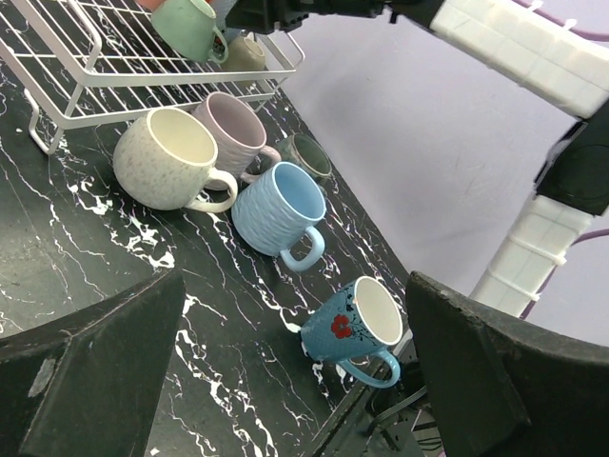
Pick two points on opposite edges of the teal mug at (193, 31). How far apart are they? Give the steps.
Physical size ≈ 8.9 cm
Opposite edges: (156, 31), (220, 31)
Size in the image = 220 − 156 = 64 px
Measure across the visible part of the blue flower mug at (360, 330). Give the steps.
Physical size ≈ 10.9 cm
Opposite edges: (343, 367), (382, 285)
Size in the image = √((382 − 343)² + (367 − 285)²) = 91 px
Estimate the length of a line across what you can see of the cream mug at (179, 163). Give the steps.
Physical size ≈ 10.3 cm
Opposite edges: (126, 191), (216, 145)
Size in the image = √((216 − 126)² + (191 − 145)²) = 101 px
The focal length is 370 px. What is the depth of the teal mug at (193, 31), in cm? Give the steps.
Depth = focal length × physical size ÷ size in the image = 370 × 8.9 ÷ 64 = 51.5 cm
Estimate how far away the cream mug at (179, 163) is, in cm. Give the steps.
Depth = focal length × physical size ÷ size in the image = 370 × 10.3 ÷ 101 = 37.7 cm
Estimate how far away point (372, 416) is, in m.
0.473
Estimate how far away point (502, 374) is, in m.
0.077
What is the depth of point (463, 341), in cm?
9.5
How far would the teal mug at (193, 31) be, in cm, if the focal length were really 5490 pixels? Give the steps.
Depth = focal length × physical size ÷ size in the image = 5490 × 8.9 ÷ 64 = 763.5 cm
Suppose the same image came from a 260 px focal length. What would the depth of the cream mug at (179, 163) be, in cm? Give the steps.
Depth = focal length × physical size ÷ size in the image = 260 × 10.3 ÷ 101 = 26.5 cm
